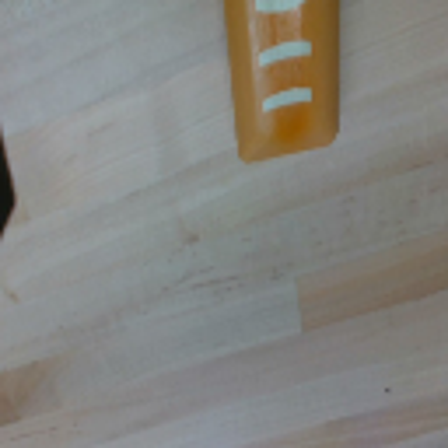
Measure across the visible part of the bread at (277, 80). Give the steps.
True size: about 4.3 cm
Opposite edges: (232, 80), (337, 80)
Size in pixels = 337 - 232 = 105 px
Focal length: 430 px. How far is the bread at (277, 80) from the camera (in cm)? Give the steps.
Distance from the camera = focal length * true size / size in pixels = 430 * 4.3 / 105 = 17.6 cm
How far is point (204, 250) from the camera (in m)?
0.243
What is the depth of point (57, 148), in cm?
21.4
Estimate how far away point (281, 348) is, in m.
0.278
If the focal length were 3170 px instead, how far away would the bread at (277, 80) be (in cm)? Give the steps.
Distance from the camera = focal length * true size / size in pixels = 3170 * 4.3 / 105 = 129.8 cm
